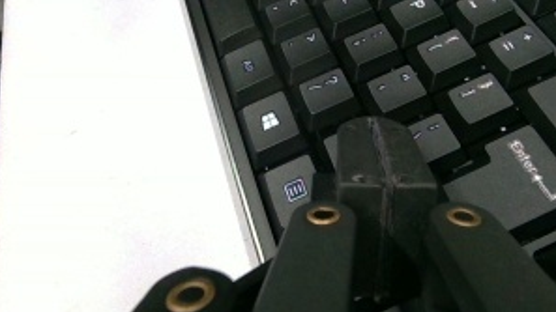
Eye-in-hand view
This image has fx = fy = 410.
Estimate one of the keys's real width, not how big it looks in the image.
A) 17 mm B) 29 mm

A

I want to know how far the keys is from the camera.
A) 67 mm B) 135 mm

B

